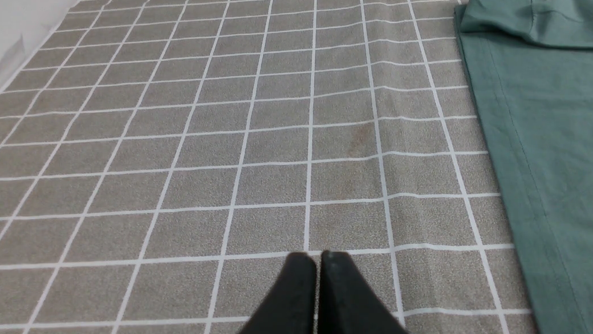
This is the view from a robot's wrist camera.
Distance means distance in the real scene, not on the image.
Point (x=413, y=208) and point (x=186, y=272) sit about 133 millimetres from each other.
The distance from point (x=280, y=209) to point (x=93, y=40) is 322 millimetres.
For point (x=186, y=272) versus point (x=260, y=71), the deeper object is point (x=260, y=71).
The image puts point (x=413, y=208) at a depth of 300 millimetres.
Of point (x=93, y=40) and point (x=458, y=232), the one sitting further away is point (x=93, y=40).
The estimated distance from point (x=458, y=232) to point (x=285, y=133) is 143 millimetres.
